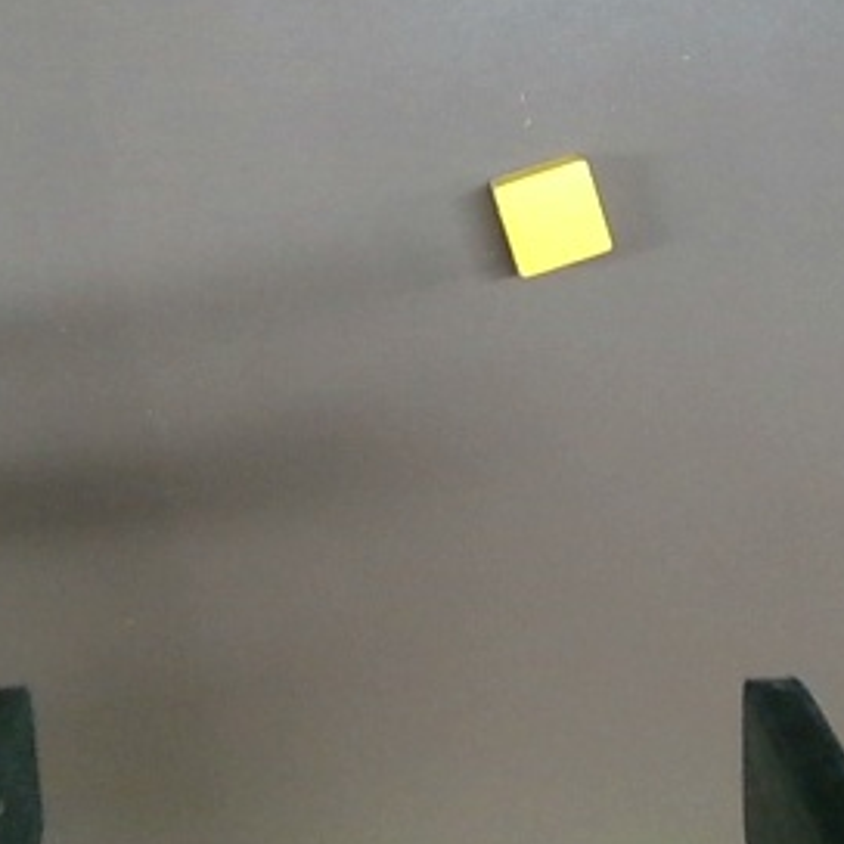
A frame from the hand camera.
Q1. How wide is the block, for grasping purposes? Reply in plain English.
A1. The block has a width of 5.1 cm.

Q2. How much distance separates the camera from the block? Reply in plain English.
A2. The depth at the block is 61.9 cm.

